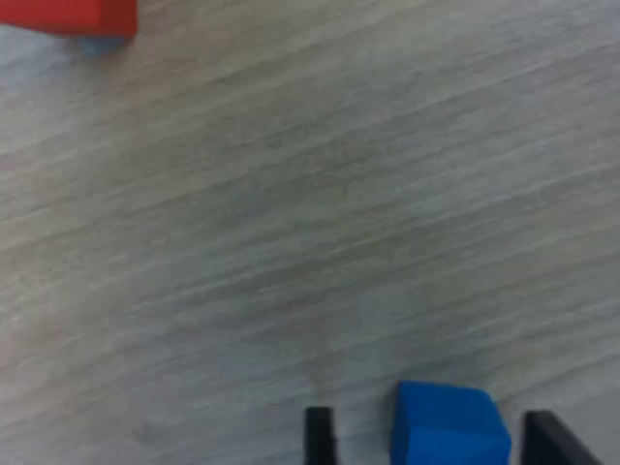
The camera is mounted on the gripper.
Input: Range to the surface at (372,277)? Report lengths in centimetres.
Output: 16.3
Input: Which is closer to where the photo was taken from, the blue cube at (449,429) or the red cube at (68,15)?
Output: red cube
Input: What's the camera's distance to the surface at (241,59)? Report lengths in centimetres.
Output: 15.0
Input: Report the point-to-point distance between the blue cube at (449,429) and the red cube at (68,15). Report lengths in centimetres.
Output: 12.7
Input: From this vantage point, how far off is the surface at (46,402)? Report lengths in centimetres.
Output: 17.5
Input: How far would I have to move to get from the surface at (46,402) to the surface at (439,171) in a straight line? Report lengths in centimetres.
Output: 13.0
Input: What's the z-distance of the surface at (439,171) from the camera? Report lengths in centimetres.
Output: 15.5
